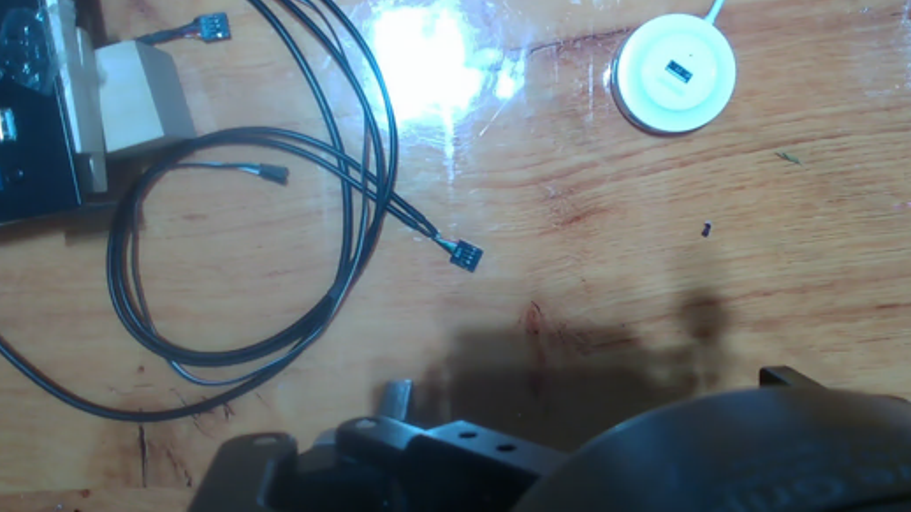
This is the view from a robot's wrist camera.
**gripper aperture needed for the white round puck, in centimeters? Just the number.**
6.1

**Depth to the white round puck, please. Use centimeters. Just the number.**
40.2

